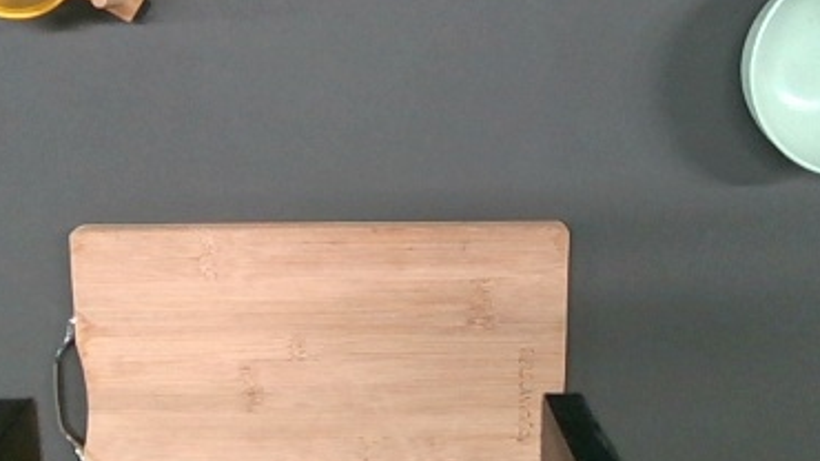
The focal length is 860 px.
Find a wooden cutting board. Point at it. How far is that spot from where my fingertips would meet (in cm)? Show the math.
Where the fingertips would meet: pixel (294, 451), depth ~ 16.4 cm
Wooden cutting board: pixel (309, 388), depth ~ 58.4 cm
Ahead = object depth - fingertip depth = 58.4 - 16.4 = 42.0 cm
Right of the fingertips ~ -1.6 cm
Down from the fingertips ~ 11.6 cm
Distance = sqrt(ahead**2 + right**2 + down**2) = sqrt(42.0**2 + (-1.6)**2 + 11.6**2) = 43.6 cm
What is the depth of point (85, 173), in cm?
57.5
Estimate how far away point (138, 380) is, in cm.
58.6
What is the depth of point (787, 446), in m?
0.599
